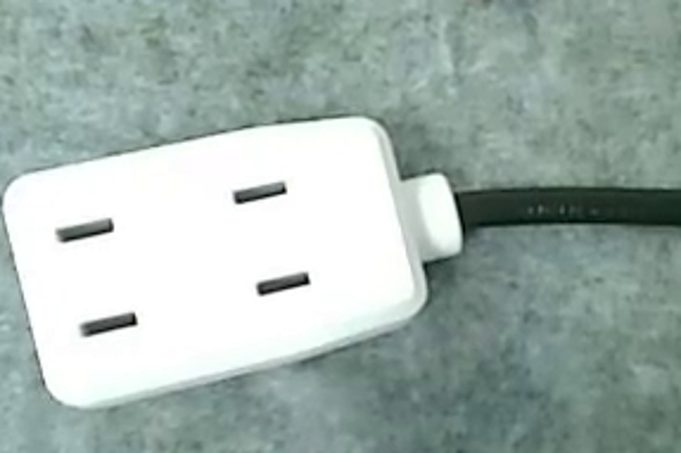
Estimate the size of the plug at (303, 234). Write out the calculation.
True span ~ 5.6 cm
Endpoints: (25, 299), (455, 199)
Span in the image = sqrt((455 - 25)**2 + (299 - 199)**2) = 441 px
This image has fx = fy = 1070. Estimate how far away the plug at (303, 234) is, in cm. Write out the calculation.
Distance from the camera = focal length * true span / span in the image = 1070 * 5.6 / 441 = 13.6 cm
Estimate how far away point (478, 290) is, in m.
0.154
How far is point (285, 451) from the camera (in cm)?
15.4
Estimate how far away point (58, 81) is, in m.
0.160
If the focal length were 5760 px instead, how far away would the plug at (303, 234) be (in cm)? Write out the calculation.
Distance from the camera = focal length * true span / span in the image = 5760 * 5.6 / 441 = 73.1 cm
